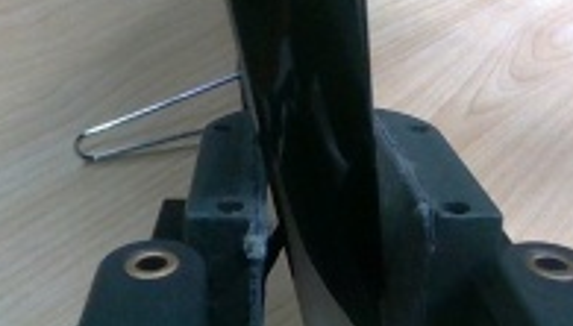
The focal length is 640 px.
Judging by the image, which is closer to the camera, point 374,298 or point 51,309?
point 374,298

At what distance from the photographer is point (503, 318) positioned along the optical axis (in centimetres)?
7.1

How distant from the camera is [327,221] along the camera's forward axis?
0.285 ft

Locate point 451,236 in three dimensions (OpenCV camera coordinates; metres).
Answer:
(0.019, 0.009, 0.077)

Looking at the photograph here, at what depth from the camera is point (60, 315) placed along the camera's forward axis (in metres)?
0.195

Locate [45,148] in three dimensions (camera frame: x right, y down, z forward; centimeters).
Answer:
(-9.4, -0.6, 24.4)

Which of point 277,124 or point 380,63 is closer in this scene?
point 277,124

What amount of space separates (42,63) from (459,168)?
0.783ft

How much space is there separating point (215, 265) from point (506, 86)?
284mm

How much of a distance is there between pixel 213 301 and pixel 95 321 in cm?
2.0

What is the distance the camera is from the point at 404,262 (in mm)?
85

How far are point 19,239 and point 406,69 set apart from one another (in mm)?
203

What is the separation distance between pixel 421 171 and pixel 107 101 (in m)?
0.207

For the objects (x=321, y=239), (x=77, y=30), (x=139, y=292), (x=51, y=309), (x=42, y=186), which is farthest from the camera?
(x=77, y=30)

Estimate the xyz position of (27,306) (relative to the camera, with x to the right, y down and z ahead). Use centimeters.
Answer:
(-8.0, 4.5, 19.5)

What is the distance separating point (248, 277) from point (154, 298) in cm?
1.6

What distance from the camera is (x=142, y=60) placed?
0.295m

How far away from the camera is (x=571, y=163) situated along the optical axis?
0.967 feet

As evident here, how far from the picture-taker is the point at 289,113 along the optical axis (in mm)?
79

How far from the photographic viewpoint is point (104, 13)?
12.47 inches

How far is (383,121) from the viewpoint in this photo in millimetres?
103

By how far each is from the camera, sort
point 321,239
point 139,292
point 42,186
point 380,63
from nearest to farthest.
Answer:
point 139,292, point 321,239, point 42,186, point 380,63
